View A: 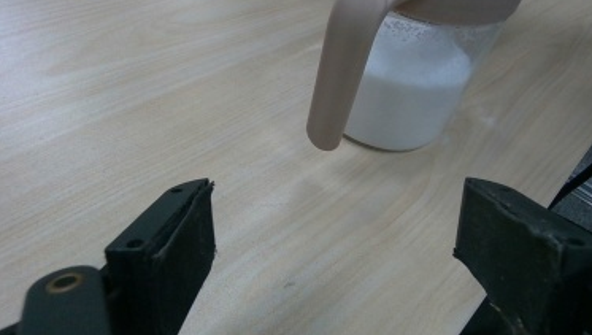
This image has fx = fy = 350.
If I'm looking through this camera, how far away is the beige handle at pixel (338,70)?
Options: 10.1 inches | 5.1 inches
5.1 inches

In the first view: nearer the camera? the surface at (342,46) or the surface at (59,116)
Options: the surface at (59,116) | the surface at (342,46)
the surface at (342,46)

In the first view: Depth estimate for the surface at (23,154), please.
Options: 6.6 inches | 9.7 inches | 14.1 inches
6.6 inches

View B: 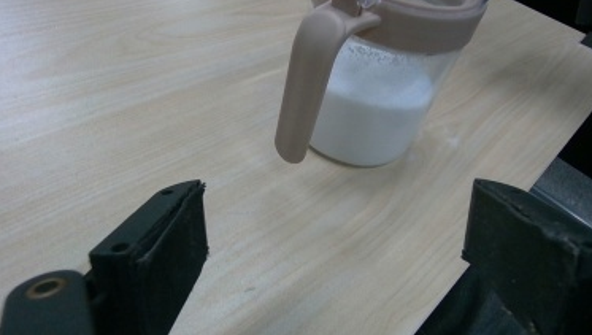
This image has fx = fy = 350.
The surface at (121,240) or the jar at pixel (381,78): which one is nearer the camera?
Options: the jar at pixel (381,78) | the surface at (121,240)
the surface at (121,240)

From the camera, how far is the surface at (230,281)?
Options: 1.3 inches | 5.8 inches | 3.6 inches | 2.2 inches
5.8 inches

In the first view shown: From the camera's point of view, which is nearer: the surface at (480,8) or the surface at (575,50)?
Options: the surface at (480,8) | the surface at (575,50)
the surface at (480,8)

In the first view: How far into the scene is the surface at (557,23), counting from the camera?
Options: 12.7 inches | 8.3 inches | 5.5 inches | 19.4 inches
12.7 inches

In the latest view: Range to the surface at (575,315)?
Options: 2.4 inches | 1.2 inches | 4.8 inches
2.4 inches

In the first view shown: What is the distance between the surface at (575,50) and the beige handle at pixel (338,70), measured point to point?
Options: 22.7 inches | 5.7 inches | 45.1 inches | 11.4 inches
11.4 inches

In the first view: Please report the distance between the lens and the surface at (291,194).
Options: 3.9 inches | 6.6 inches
6.6 inches

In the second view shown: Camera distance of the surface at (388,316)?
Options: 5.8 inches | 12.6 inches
5.8 inches

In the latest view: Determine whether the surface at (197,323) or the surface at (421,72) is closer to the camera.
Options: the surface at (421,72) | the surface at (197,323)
the surface at (197,323)

